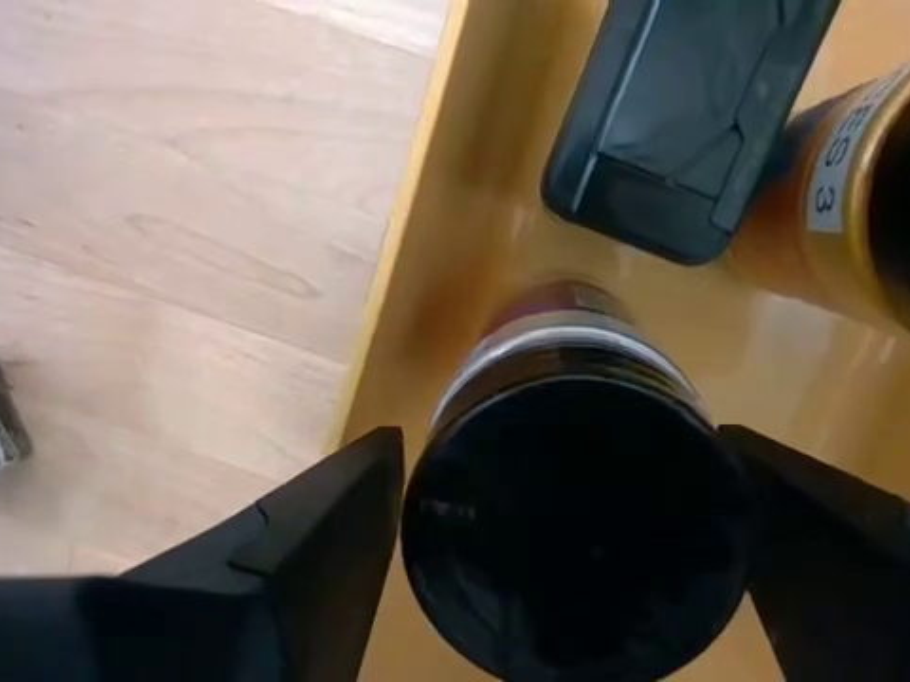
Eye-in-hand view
Range to the black-lidded jar at pixel [571, 497]?
A) 7.9 centimetres B) 4.2 centimetres C) 14.8 centimetres
A
